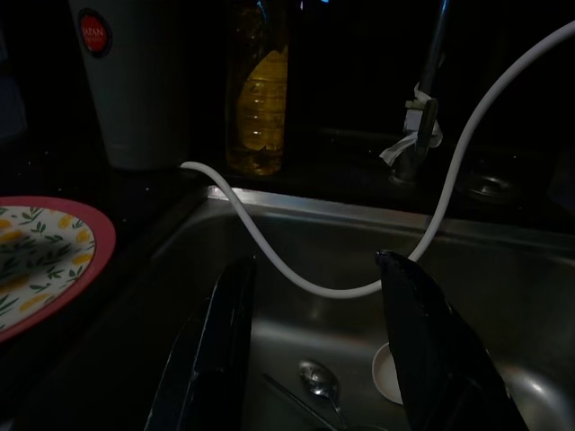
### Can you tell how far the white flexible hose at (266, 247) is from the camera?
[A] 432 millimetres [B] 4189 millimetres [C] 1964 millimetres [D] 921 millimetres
A

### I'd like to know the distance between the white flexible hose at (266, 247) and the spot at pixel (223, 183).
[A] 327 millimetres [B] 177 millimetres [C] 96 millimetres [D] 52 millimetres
C

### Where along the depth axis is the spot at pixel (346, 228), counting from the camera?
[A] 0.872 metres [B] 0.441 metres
B

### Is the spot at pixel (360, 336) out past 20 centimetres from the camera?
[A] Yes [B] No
A

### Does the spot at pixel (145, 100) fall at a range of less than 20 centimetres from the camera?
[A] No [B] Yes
A

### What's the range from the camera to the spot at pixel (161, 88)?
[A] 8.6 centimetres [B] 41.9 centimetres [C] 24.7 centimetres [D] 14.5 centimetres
B

